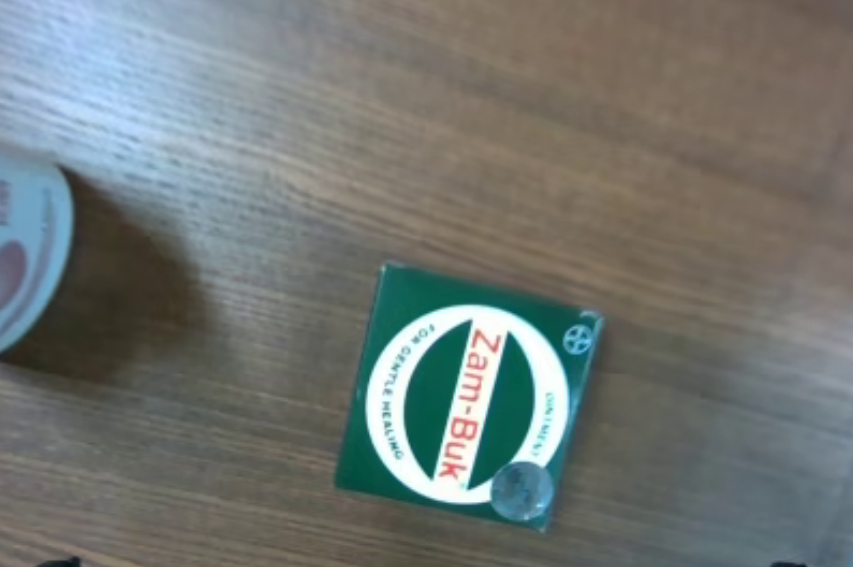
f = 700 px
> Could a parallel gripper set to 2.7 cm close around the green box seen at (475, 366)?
No
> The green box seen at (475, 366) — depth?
19.0 cm
